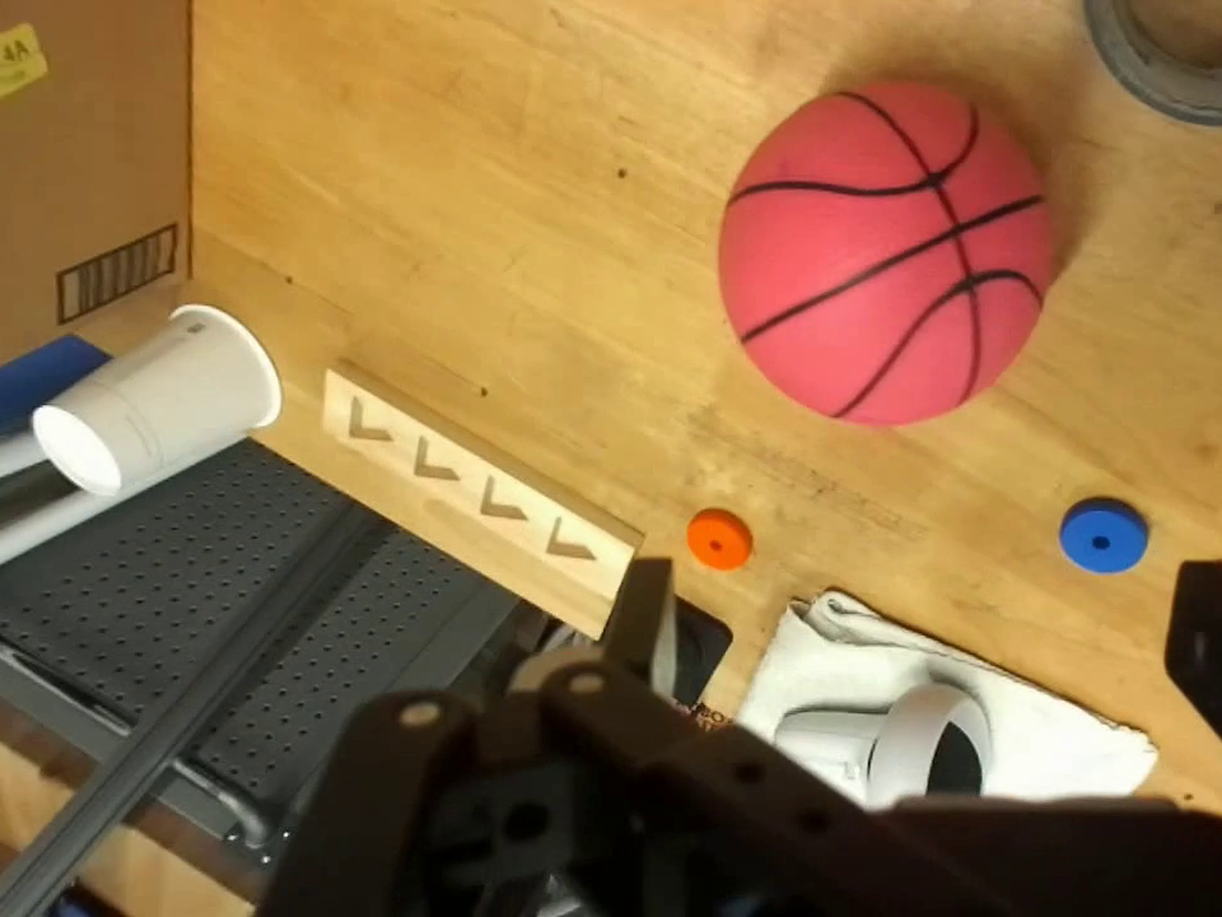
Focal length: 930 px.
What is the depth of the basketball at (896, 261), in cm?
31.5
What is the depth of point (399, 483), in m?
0.594
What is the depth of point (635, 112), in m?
0.410
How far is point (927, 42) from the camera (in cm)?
35.2
